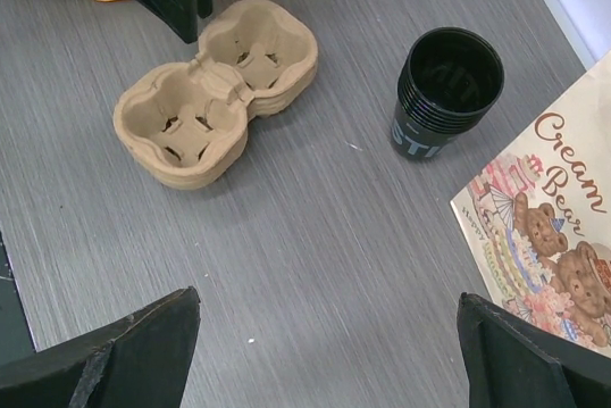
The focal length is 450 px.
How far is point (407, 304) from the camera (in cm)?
46.9
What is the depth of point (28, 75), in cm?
48.5
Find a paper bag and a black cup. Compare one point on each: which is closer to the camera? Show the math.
Paper bag: at (578, 221), depth ≈ 32.5 cm
Black cup: at (452, 74), depth ≈ 44.7 cm
Depths: 32.5 < 44.7
Closer to the camera: paper bag
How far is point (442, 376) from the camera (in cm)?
45.5
